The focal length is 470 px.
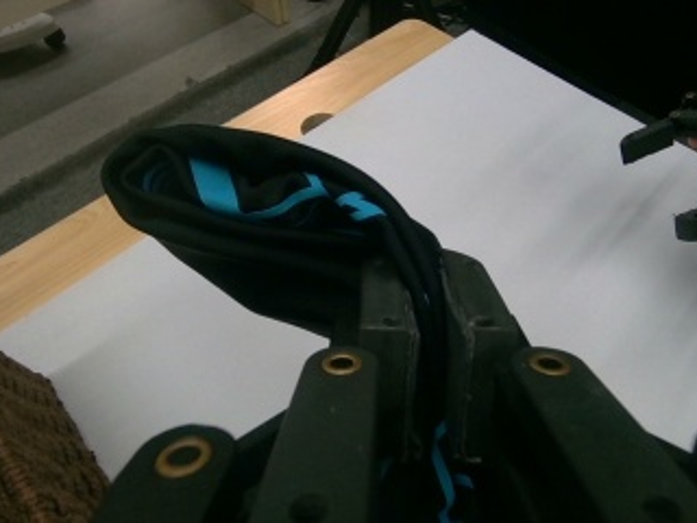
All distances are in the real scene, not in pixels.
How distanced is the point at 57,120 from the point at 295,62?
29.62 inches

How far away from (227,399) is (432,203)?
0.848 feet

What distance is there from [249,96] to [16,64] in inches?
31.22

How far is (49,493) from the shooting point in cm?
24.6

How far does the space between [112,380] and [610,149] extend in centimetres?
52.9

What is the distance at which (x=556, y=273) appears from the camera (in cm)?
41.7

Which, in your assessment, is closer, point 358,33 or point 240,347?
point 240,347

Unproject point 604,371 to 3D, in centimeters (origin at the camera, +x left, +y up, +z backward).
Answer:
(-20.5, -8.8, -36.7)

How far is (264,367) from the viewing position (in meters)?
0.380

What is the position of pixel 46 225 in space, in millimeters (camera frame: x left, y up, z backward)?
(792, 95, -1273)

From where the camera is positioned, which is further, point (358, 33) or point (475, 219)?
point (358, 33)

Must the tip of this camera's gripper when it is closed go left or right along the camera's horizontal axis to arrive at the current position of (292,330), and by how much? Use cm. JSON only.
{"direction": "left", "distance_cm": 6.1}

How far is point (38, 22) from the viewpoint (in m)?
1.536

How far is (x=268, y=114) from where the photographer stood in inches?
22.30

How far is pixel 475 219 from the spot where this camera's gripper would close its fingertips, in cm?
35.9

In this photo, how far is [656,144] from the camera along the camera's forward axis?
1.185 ft

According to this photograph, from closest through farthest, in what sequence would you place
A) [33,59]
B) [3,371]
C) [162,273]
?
1. [3,371]
2. [162,273]
3. [33,59]

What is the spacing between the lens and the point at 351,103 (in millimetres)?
573

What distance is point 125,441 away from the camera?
353 mm

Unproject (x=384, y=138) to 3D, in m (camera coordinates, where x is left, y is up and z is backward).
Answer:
(-0.039, 0.134, -0.513)

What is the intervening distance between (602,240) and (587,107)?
0.622 feet

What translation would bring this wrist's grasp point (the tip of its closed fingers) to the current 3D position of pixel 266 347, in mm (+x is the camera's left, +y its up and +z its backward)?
(81, -63, -276)

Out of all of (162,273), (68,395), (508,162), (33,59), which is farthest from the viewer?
(33,59)

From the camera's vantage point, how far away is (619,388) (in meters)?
0.359

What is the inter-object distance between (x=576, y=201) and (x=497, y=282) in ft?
0.428

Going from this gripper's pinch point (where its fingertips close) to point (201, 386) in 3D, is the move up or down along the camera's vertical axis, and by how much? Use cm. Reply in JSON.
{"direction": "down", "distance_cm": 9.0}

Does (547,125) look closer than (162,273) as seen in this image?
No
